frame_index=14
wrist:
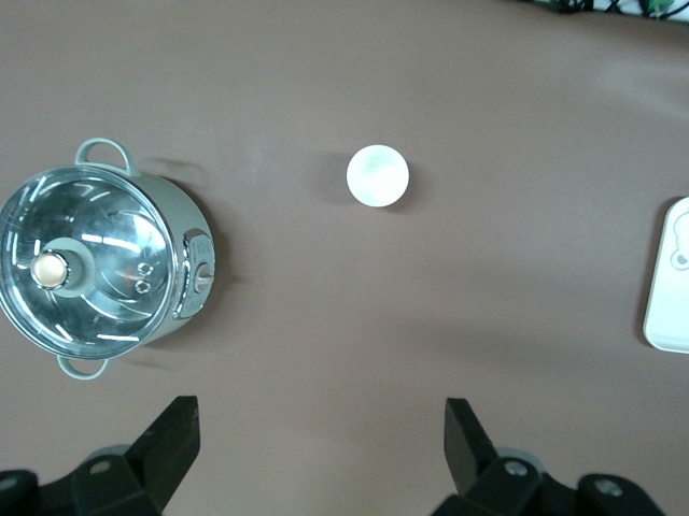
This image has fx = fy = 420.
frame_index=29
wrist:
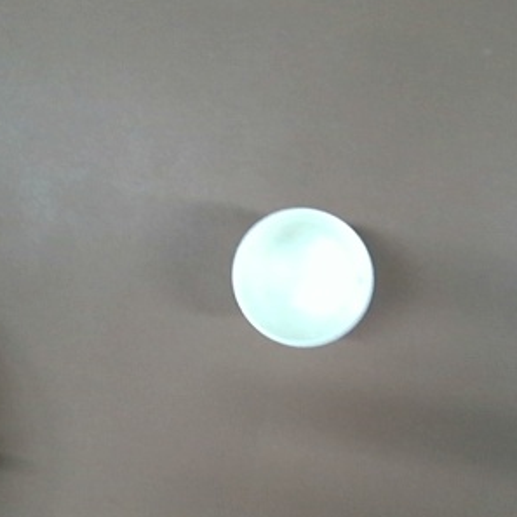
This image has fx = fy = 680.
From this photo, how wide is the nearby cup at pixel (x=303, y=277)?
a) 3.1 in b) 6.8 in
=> a) 3.1 in
